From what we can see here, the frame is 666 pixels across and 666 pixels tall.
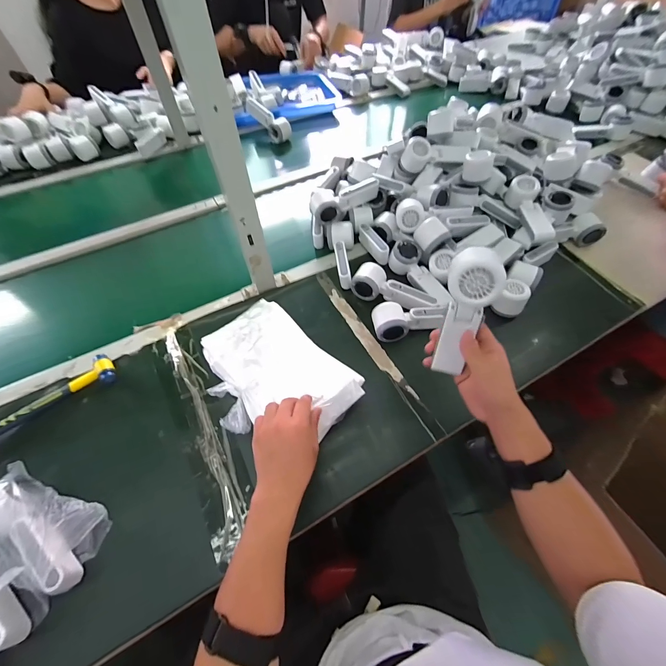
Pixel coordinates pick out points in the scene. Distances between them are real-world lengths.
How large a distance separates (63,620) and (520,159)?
116.3cm

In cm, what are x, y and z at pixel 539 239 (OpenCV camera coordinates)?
(41.6, -18.8, 63.1)

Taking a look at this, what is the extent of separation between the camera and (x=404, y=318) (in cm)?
57.5

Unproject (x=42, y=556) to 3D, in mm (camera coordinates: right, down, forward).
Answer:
(-349, 268, 376)

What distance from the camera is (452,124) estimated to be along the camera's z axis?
2.386 ft

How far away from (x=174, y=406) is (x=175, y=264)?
57.2 centimetres

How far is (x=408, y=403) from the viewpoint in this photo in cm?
52.5

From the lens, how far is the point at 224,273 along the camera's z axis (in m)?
0.996

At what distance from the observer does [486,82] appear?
116.4cm

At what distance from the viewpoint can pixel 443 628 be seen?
464 mm

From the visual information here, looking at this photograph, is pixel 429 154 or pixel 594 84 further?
pixel 594 84

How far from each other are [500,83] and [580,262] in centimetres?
87.1

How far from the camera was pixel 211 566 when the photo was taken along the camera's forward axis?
16.05 inches

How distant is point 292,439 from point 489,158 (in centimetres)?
69.1

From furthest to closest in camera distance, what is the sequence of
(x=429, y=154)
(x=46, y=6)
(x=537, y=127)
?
(x=46, y=6) → (x=537, y=127) → (x=429, y=154)

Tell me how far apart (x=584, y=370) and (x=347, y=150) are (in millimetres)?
1600

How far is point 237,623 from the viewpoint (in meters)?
0.292

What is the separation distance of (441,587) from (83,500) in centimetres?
56.0

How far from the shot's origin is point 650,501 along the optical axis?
95.6cm

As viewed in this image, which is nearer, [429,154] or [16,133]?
[429,154]

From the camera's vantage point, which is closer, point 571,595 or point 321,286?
point 571,595

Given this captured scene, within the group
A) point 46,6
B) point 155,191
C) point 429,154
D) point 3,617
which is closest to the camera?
point 3,617

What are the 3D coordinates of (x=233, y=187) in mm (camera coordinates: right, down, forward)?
(-146, -212, 457)
